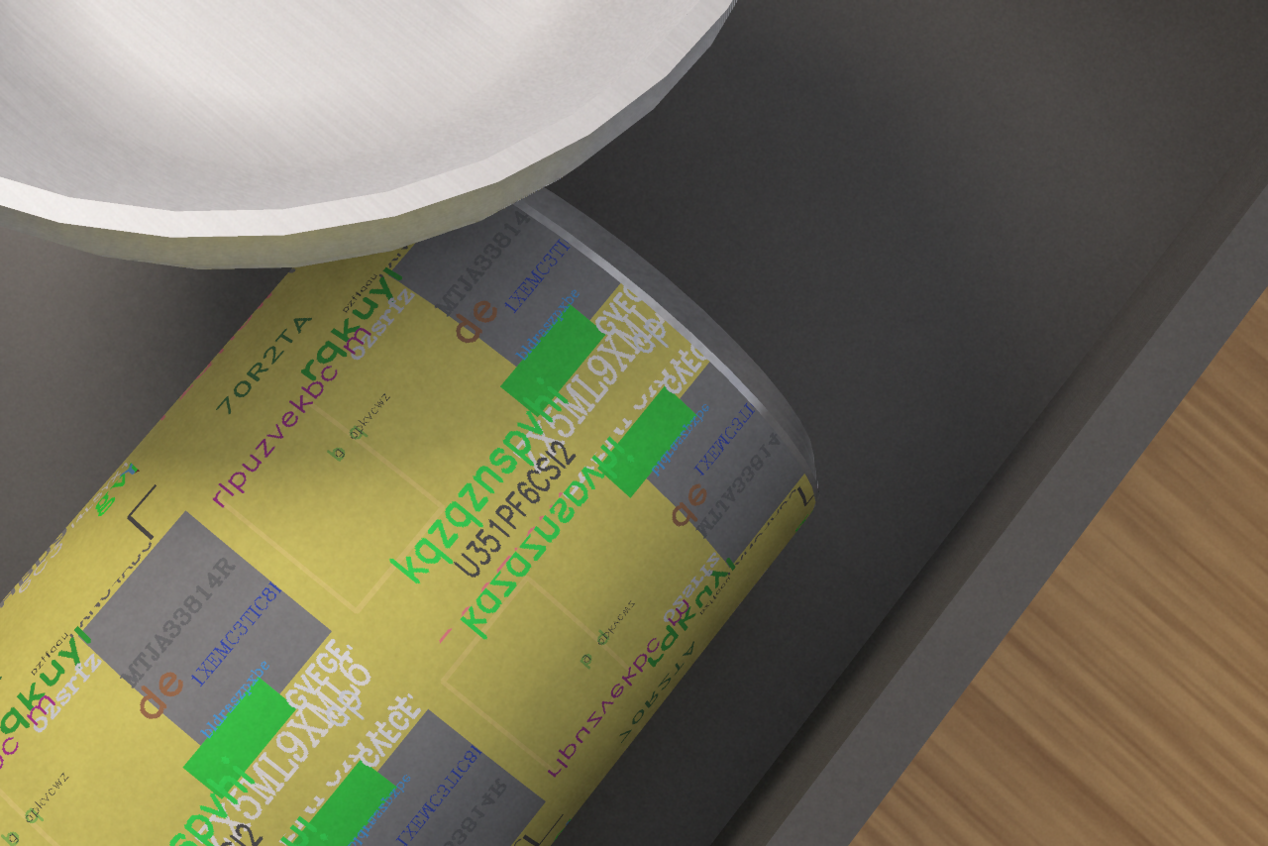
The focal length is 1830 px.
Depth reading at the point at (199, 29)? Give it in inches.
The point at (199, 29) sits 9.1 in from the camera.

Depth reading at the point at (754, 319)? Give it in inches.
The point at (754, 319) sits 11.3 in from the camera.

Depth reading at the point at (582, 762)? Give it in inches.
The point at (582, 762) sits 8.8 in from the camera.

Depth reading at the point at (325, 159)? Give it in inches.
The point at (325, 159) sits 8.8 in from the camera.

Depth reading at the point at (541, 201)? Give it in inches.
The point at (541, 201) sits 8.5 in from the camera.

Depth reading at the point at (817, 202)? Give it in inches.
The point at (817, 202) sits 11.5 in from the camera.

